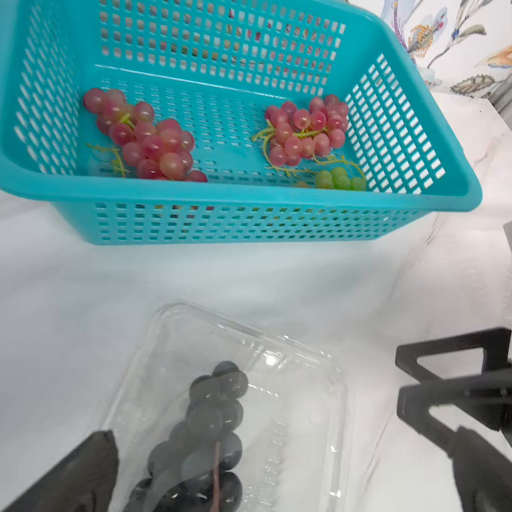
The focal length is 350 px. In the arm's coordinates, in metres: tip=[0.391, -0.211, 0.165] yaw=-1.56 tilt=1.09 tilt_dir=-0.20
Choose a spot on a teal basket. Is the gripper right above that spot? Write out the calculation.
Teal basket: pixel (213, 41)
Going straight down, the gripper lands at: (212, 473)
Offset right in the image: about -0.040 m
Offset up in the image: about 0.357 m
Image right, in the arm's axes = (cos(yaw), sin(yaw)) = (cos(-1.56), sin(-1.56)) = (0.011, -1.000)
Image up, in the arm's axes = (-sin(yaw), cos(yaw)) = (1.000, 0.011)
Move = offset right * image right + offset up * image up = -0.040 * (0.011, -1.000) + 0.357 * (1.000, 0.011) = (0.357, 0.044) m
New position = tip + move = (0.391, -0.211) + (0.357, 0.044) = (0.748, -0.167) m
Distance to move = sqrt(0.357^2 + 0.044^2) = 0.360 m
Lined up (within 0.02 m)? 0.360 >= 0.02, so no
